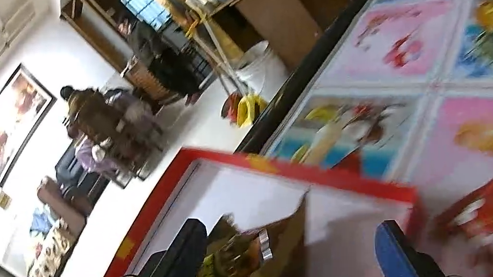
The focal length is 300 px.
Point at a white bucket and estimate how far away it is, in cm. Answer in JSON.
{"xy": [263, 71], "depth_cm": 174.8}
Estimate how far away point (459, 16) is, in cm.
22.5
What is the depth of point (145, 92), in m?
3.966
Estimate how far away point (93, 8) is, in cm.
270.3
